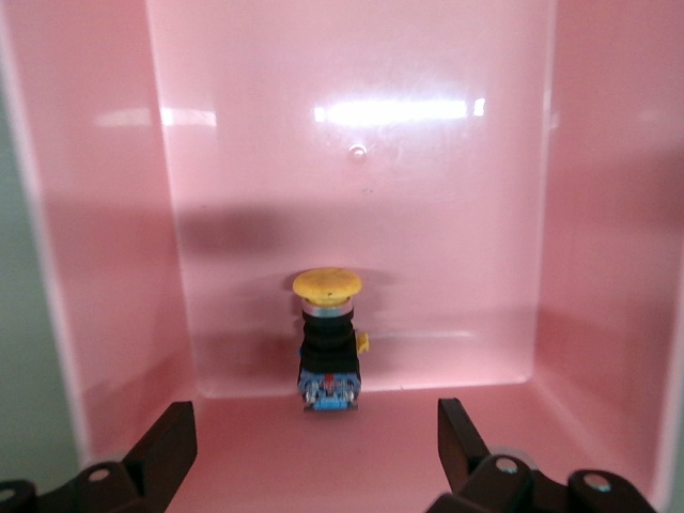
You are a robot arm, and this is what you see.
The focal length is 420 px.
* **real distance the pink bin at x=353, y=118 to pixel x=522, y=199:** 0.108m
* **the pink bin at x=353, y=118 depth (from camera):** 0.229m
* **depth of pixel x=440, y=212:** 0.242m
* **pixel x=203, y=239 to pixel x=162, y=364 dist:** 0.074m
